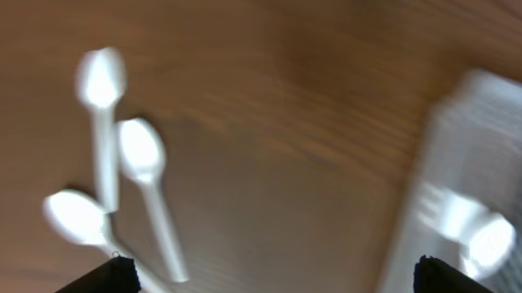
**Question:** Could you estimate how far the white plastic spoon at (102,72) is from the camera? Use a full sentence.
**Answer:** The distance from the camera to the white plastic spoon at (102,72) comes out to 14.8 in.

**Question:** Do I correct left or right to get aligned with the white plastic spoon at (102,72)? Use a full sentence.
**Answer:** To bring the tool in line with the white plastic spoon at (102,72), nudge it left.

